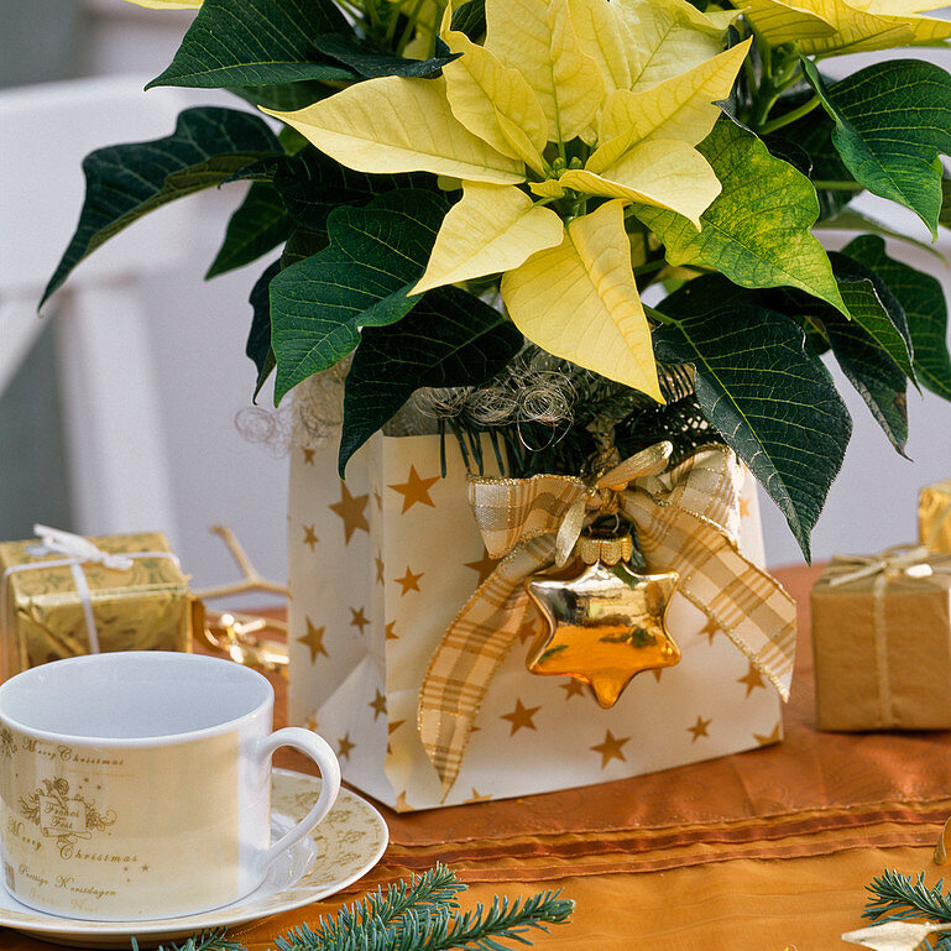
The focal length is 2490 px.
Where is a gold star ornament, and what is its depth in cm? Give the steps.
Position in the image: (601, 618)
Edge pixels: (599, 704), (618, 537)
Span in pixels = √((618 - 599)² + (704 - 537)²) = 168 px
True span ≈ 6.2 cm
Depth = focal length × true span / span in pixels = 2490 × 6.2 / 168 = 91.9 cm
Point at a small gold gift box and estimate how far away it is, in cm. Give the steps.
Position in the image: (893, 642)
Edge pixels: (884, 730), (899, 547)
Span in pixels = √((899 - 884)² + (730 - 547)²) = 184 px
True span ≈ 7.2 cm
Depth = focal length × true span / span in pixels = 2490 × 7.2 / 184 = 97.4 cm
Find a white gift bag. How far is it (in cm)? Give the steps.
Position in the image: (407, 605)
Edge pixels: (293, 564), (767, 745)
Span in pixels = √((767 - 293)² + (745 - 564)²) = 507 px
True span ≈ 19.3 cm
Depth = focal length × true span / span in pixels = 2490 × 19.3 / 507 = 94.8 cm
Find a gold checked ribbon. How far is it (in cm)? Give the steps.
Position in the image: (552, 532)
Edge pixels: (432, 657), (740, 518)
Span in pixels = √((740 - 432)² + (657 - 518)²) = 338 px
True span ≈ 12.5 cm
Depth = focal length × true span / span in pixels = 2490 × 12.5 / 338 = 92.1 cm
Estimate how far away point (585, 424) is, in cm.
91.8
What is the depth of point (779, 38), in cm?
90.5
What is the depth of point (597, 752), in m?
0.952
